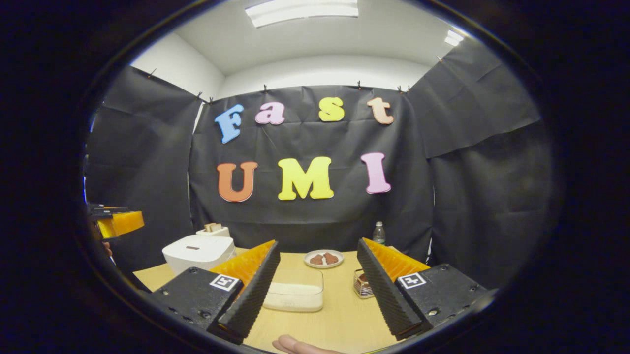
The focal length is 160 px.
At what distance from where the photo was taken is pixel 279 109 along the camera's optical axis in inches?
42.77

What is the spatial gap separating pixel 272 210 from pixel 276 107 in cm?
87.3

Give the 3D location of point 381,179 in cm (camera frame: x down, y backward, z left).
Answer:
(-0.6, -99.9, -43.5)

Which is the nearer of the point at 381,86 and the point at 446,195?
the point at 446,195

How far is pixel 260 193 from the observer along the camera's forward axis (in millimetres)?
995

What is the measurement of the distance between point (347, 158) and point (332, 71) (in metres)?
1.22

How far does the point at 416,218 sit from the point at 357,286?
790mm

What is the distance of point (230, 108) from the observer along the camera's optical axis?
3.358ft

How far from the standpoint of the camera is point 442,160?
80.5 cm

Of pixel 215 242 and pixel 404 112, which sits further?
pixel 404 112

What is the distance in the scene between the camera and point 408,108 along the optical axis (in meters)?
1.06

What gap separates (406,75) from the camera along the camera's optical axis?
1.29m

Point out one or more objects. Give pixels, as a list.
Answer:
- clear rice container (295, 291)

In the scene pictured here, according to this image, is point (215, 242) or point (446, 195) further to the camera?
point (446, 195)

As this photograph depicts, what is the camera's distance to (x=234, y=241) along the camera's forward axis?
91.5 cm

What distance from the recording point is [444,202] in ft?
2.59

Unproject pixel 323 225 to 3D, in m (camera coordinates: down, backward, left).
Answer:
(0.330, -0.973, -0.042)

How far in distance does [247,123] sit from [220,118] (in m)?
0.26
